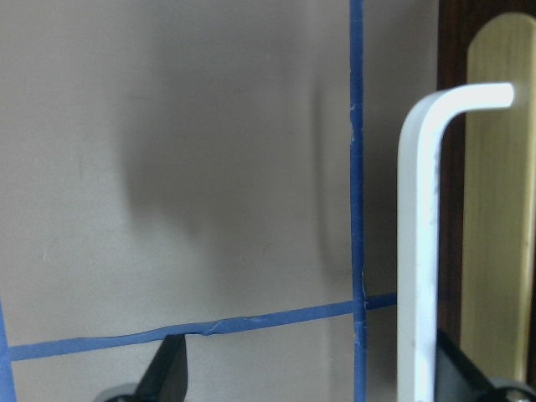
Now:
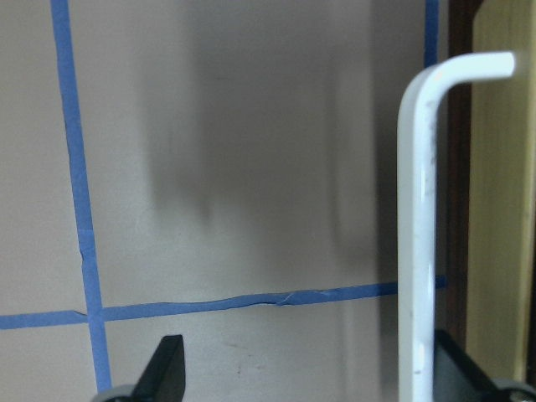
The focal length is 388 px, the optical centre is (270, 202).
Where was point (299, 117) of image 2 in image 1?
[222, 138]
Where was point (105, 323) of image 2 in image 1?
[12, 363]
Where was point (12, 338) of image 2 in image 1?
out of view
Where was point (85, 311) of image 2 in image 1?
out of view
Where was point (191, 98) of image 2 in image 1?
[103, 118]
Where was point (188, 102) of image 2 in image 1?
[100, 123]
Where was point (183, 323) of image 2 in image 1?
[101, 359]
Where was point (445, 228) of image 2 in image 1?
[377, 248]
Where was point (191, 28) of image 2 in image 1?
[101, 43]
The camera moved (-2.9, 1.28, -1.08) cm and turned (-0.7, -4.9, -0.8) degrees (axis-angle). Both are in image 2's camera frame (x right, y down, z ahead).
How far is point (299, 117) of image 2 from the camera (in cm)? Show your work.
In image 1: (222, 138)
Lens distortion: small
Without the rotation = (222, 138) rotated by (0.7, 4.9, 0.8) degrees = (256, 133)
Shift in x = 256 - 299 = -43 px
Pixels from centre = 256 - 270 = -14 px
Depth = (focal length * move right - pixels from centre * move ahead) / shift = (388 * (-2.9) - (-14) * (-1.08)) / (-43) = (-1125.2 - 15.12) / (-43) = -1140.32 / (-43) = 26.5 cm
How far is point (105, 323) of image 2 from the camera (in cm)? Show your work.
In image 1: (12, 363)
Lens distortion: small
Without the rotation = (12, 363) rotated by (0.7, 4.9, 0.8) degrees = (56, 346)
Shift in x = 56 - 105 = -49 px
Pixels from centre = 56 - 270 = -214 px
Depth = (focal length * move right - pixels from centre * move ahead) / shift = (388 * (-2.9) - (-214) * (-1.08)) / (-49) = (-1125.2 - 231.12) / (-49) = -1356.32 / (-49) = 27.7 cm
